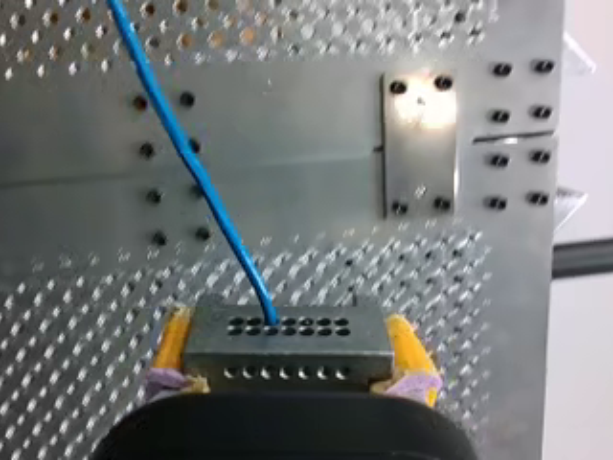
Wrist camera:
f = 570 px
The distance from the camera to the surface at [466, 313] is four hundred forty-one millimetres.
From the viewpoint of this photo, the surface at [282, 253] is four hundred eleven millimetres away.
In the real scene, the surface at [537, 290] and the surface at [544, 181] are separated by eighty-three millimetres, point to point.
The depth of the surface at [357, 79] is three hundred eighty-nine millimetres.
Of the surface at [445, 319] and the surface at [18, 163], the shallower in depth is the surface at [18, 163].
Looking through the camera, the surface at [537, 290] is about four hundred forty-three millimetres away.
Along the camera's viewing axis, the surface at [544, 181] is four hundred twenty millimetres out.
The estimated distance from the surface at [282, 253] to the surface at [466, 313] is one hundred forty-eight millimetres.
